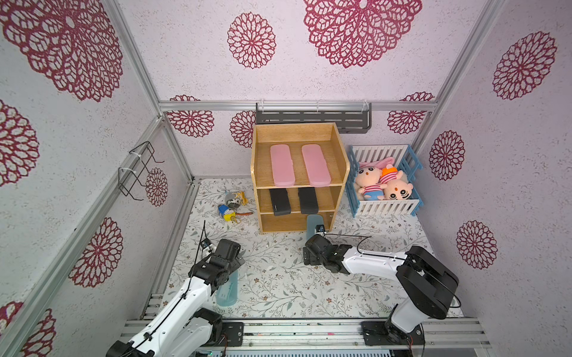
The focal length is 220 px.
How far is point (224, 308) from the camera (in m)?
0.814
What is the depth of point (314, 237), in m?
0.723
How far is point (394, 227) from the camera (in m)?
1.034
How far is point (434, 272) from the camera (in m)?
0.499
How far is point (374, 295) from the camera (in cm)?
83.9
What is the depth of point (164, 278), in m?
0.906
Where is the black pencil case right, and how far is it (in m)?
(309, 193), 0.925 m
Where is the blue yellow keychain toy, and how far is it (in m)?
(229, 215), 1.034 m
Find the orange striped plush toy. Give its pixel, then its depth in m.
(395, 186), 1.007 m
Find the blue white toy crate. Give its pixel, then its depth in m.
(407, 161), 1.154 m
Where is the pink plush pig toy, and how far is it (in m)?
(368, 175), 1.030 m
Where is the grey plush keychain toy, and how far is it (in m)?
(232, 203), 1.052 m
